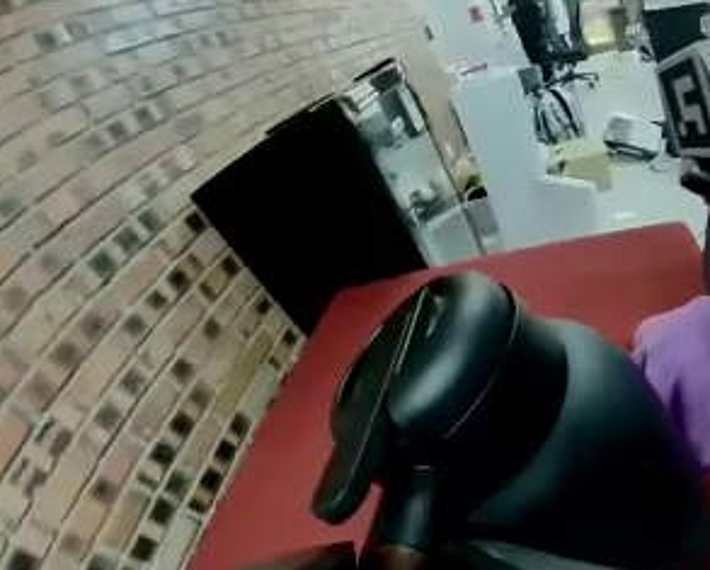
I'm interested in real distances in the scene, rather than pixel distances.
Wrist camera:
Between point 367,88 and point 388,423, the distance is 26.1 inches.
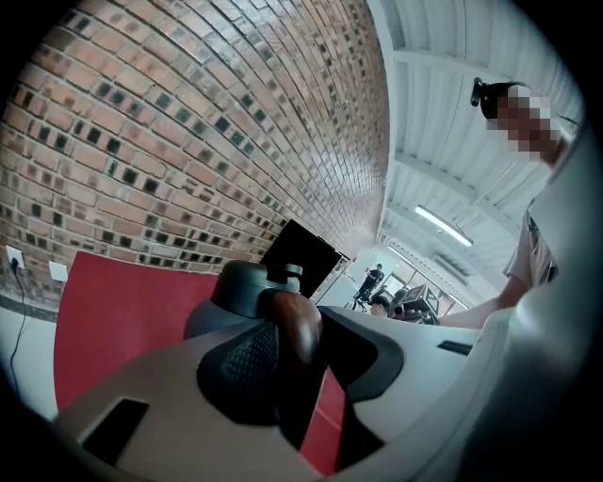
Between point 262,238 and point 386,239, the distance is 218.7 inches.
